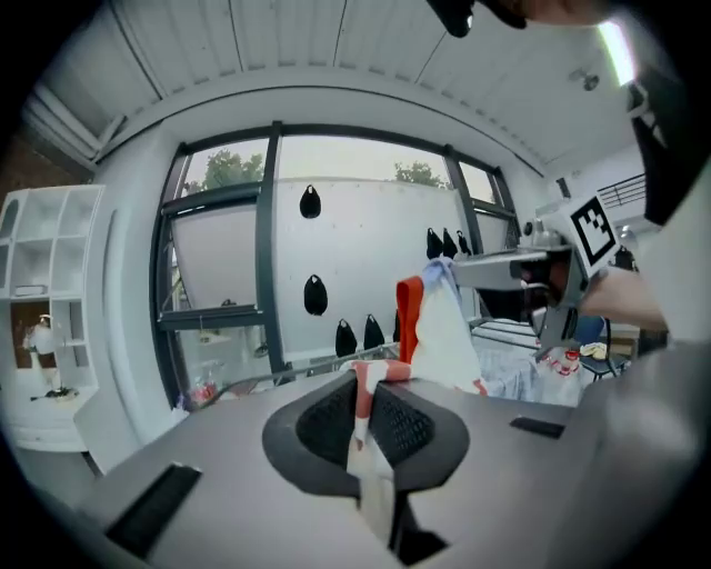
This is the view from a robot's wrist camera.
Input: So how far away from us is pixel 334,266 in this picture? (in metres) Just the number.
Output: 1.089
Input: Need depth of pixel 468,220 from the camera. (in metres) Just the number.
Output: 1.323
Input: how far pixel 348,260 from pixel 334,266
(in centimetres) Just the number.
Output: 9.7
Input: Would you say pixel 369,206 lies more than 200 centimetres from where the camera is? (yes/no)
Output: no
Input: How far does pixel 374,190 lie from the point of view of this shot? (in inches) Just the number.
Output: 46.9
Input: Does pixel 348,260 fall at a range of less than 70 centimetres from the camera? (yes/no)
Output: no
